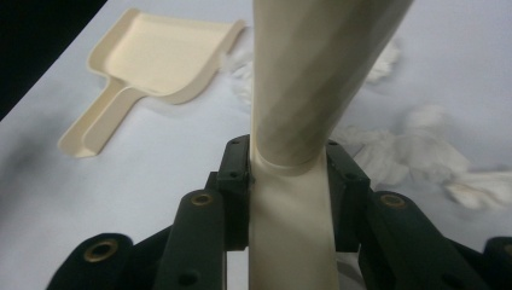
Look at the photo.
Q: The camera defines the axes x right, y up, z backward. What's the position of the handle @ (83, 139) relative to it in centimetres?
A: (-15.1, 0.5, -23.0)
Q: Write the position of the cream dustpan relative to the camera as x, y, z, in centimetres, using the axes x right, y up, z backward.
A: (-10.7, 9.6, -28.0)
